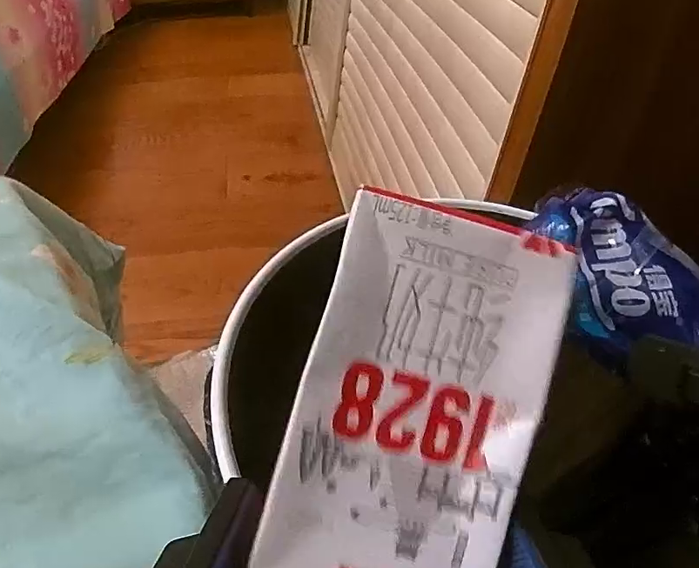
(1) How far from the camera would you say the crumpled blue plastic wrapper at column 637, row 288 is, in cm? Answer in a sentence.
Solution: The depth of the crumpled blue plastic wrapper at column 637, row 288 is 13.7cm.
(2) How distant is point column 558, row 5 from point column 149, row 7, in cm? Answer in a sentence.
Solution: The 3D distance between point column 149, row 7 and point column 558, row 5 comes to 195.5cm.
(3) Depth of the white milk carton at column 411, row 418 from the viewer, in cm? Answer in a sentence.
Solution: In this image, the depth of the white milk carton at column 411, row 418 is roughly 9.8cm.
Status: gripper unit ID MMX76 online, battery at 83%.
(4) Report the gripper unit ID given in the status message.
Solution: The gripper unit ID is MMX76.
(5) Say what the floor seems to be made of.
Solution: Wood or wood-look planks
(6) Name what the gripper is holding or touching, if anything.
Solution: A white carton with red numbers
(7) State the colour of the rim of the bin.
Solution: White
